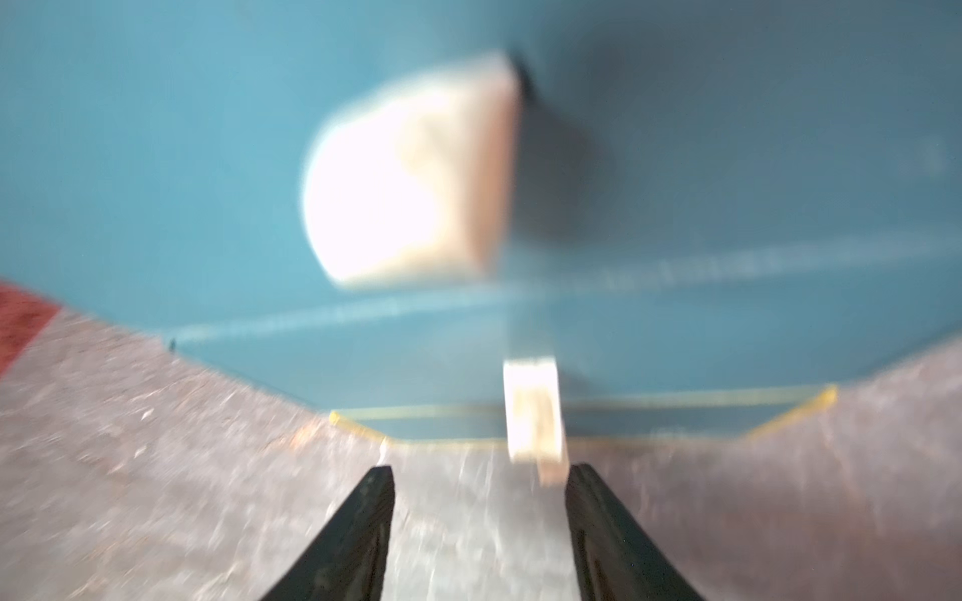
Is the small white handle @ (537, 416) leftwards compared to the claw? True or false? False.
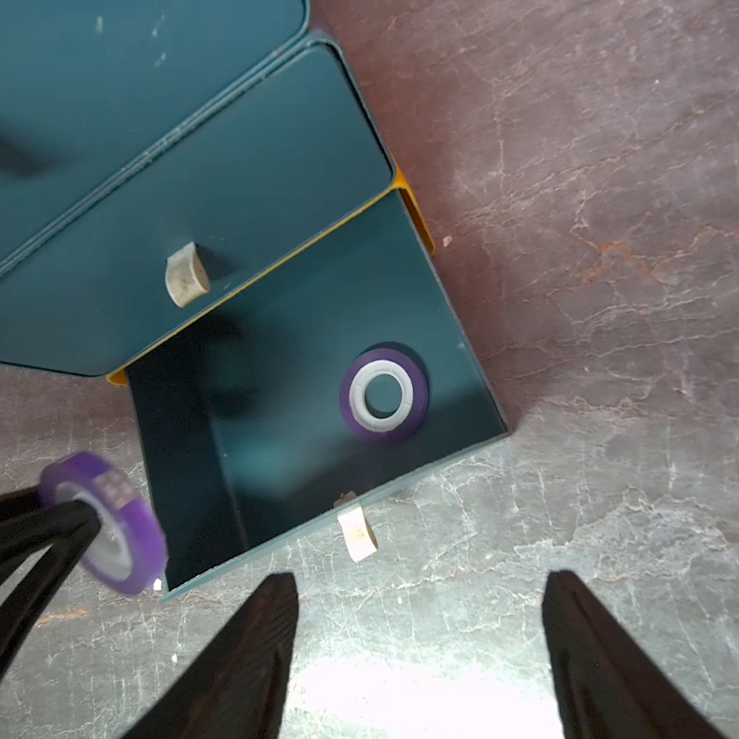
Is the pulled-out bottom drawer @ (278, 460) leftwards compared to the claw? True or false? True.
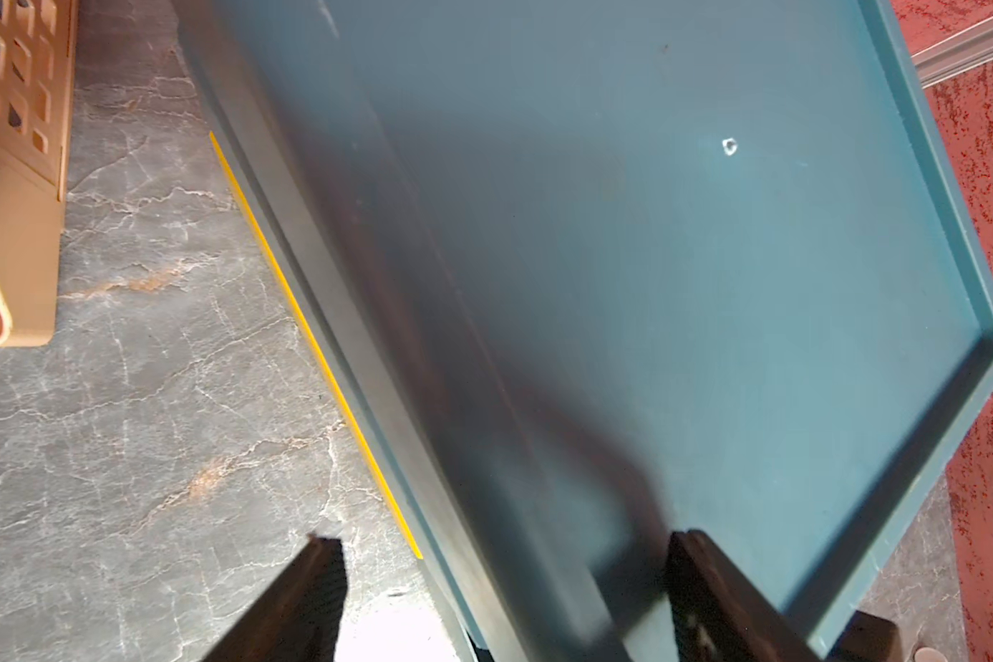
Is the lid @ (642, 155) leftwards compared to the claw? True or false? False.
